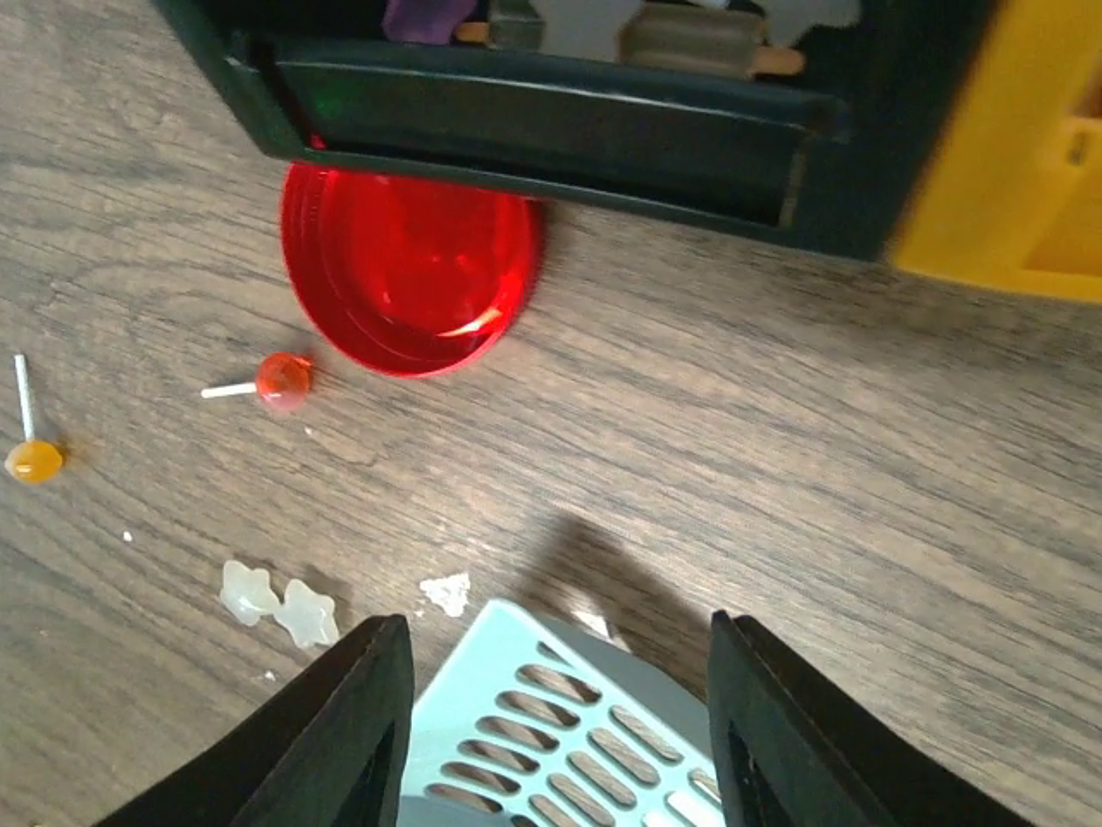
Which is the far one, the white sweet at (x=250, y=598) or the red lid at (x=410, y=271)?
the white sweet

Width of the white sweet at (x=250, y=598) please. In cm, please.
roughly 2.0 centimetres

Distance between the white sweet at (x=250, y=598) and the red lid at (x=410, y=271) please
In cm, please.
roughly 11.8 centimetres

